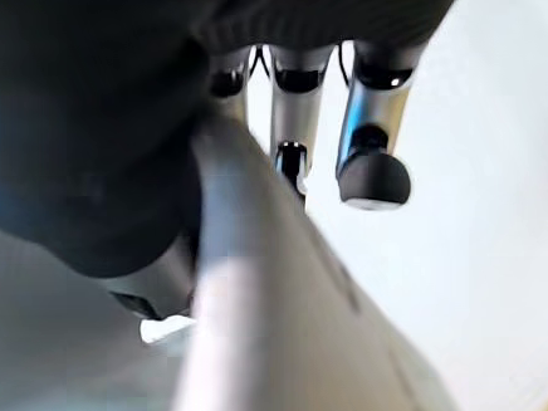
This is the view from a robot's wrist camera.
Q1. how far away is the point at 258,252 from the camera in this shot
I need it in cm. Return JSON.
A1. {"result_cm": 6.6}

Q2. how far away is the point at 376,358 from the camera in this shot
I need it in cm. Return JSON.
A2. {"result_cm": 8.1}

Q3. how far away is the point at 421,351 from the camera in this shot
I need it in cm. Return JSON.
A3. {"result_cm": 27.0}

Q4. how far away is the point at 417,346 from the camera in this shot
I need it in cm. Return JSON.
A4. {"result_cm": 27.2}

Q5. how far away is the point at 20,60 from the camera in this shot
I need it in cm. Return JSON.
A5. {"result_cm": 3.9}

